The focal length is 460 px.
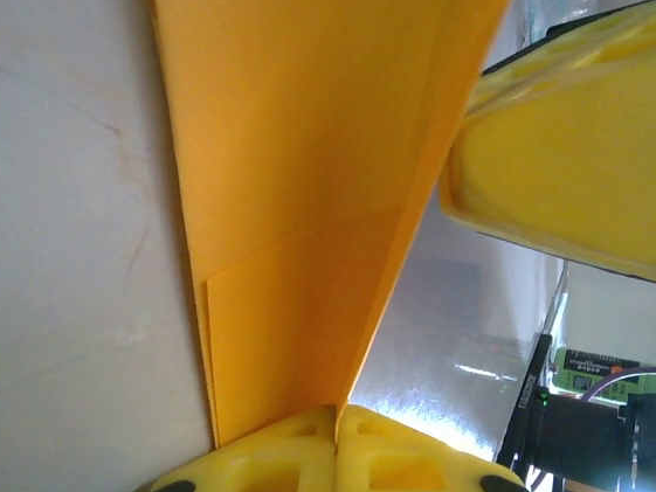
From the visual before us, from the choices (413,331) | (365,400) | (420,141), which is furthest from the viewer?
(413,331)

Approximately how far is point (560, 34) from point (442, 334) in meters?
0.112

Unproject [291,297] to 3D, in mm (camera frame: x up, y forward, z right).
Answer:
(-9, 83, -7)

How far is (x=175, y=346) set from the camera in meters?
0.068

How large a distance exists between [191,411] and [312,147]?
1.85 inches

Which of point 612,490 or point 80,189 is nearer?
point 80,189

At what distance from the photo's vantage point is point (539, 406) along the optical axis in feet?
1.193

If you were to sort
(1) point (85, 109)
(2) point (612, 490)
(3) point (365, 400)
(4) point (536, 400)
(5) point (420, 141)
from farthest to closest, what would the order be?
(4) point (536, 400) > (2) point (612, 490) > (3) point (365, 400) > (5) point (420, 141) > (1) point (85, 109)

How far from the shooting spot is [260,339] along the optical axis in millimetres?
79

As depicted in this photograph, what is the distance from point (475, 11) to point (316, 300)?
2.13 inches

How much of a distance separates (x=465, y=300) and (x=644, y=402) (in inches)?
9.20

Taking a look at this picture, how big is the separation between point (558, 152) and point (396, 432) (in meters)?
0.051

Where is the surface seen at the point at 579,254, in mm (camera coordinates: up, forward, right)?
(-1, 72, 40)

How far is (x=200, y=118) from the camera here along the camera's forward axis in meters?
0.063

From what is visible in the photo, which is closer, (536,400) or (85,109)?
(85,109)

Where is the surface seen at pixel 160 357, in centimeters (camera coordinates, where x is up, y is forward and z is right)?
(-1.6, 6.6, -2.4)

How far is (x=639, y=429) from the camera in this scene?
31.9cm

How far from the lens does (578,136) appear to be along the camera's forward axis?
0.212 feet

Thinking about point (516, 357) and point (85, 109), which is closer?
point (85, 109)

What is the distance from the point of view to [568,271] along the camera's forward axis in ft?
2.033

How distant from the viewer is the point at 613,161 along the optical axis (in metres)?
0.064

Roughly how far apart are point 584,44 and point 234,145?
0.224 feet

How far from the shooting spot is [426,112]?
0.076 meters
